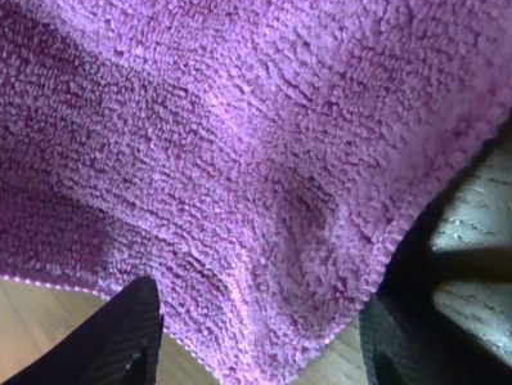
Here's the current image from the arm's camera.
How far do the fingertips need to slide left or right to match up with the purple cloth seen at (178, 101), in m? From here, 0.021 metres to the left.
Still short of the purple cloth after the jaws advance 0.086 metres straight ahead? Write 1 for yes and 0 for no. 0
quick one: wrist camera frame, up or down for the fingers to point at the purple cloth Move the hand up.
